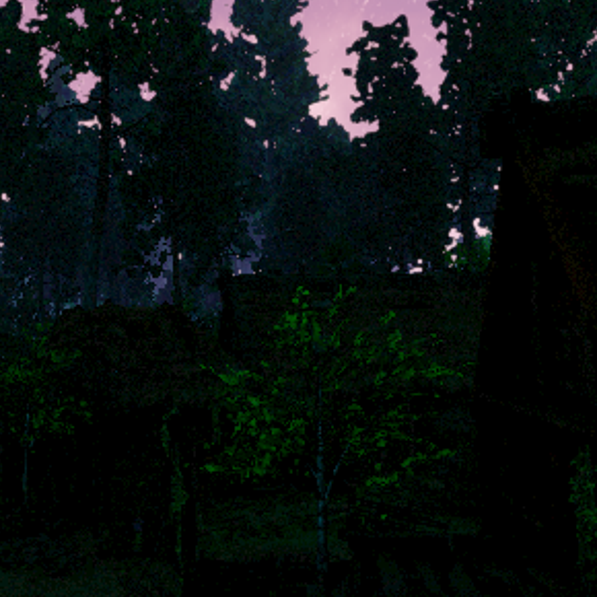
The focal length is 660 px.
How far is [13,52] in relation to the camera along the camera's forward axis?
53.8 metres

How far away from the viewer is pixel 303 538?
16618mm

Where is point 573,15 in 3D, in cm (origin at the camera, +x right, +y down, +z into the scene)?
(2578, -2717, 6607)

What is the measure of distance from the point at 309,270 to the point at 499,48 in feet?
89.2

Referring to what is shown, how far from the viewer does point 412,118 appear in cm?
6334

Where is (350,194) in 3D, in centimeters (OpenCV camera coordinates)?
(547, -1169, 7429)

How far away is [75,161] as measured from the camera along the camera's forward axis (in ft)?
236

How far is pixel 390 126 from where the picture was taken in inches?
2518

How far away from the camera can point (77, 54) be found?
49.6 m

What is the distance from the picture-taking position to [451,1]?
66.4 metres

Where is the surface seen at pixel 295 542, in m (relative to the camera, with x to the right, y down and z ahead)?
(-0.16, 5.92, 16.36)

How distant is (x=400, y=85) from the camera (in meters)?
67.7

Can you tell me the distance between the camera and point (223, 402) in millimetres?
11839
